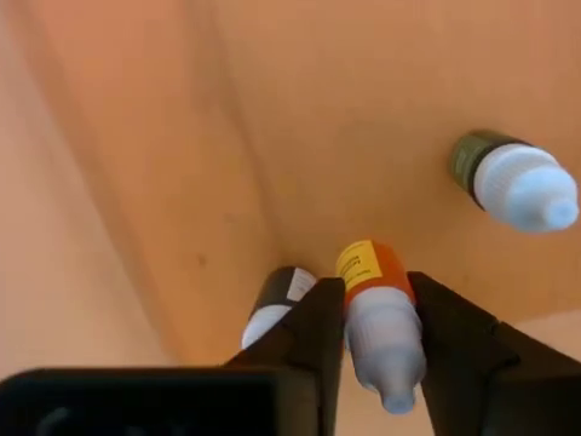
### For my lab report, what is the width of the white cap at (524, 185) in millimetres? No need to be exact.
21 millimeters.

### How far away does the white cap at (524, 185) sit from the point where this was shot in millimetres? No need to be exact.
74 millimeters.

